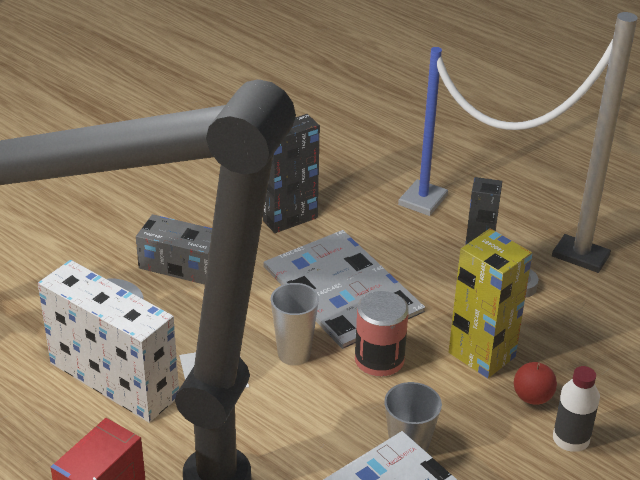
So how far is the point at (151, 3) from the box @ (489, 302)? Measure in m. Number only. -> 1.27
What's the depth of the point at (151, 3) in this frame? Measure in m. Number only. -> 2.72
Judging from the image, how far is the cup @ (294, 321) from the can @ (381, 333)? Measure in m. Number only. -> 0.13
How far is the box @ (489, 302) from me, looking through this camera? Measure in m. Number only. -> 1.77
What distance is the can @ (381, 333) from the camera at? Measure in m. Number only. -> 1.79
